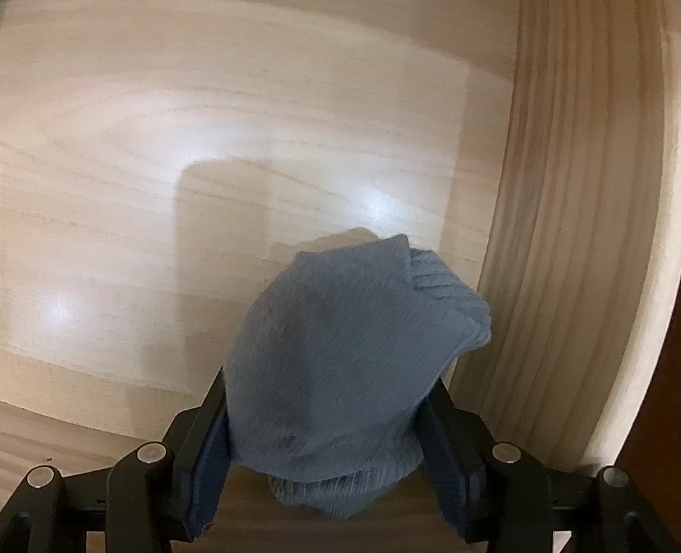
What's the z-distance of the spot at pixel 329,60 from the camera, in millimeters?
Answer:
125 millimeters
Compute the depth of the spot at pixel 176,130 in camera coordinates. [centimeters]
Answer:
11.8 centimeters
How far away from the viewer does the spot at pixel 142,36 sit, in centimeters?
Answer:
10.7 centimeters
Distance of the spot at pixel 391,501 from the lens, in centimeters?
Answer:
13.2 centimeters
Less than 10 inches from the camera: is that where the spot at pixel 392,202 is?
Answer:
yes
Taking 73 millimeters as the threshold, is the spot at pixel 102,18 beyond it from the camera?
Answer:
yes
